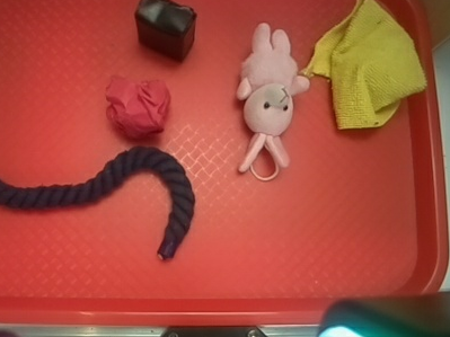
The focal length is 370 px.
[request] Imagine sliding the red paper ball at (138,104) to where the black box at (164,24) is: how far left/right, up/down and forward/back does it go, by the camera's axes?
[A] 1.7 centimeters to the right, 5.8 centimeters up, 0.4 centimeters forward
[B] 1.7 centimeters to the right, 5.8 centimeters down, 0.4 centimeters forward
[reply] [A] 1.7 centimeters to the right, 5.8 centimeters up, 0.4 centimeters forward
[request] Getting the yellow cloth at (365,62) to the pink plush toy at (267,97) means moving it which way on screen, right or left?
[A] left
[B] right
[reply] [A] left
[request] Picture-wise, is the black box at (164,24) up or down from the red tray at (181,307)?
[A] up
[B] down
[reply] [A] up
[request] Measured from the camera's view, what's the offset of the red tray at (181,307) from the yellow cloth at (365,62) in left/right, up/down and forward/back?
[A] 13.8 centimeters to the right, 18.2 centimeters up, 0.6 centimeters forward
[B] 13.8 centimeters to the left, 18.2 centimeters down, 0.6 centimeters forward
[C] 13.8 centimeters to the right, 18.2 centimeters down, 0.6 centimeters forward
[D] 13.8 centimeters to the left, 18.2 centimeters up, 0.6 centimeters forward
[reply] [B] 13.8 centimeters to the left, 18.2 centimeters down, 0.6 centimeters forward
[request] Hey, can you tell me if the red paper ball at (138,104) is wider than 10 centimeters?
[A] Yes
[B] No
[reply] [B] No
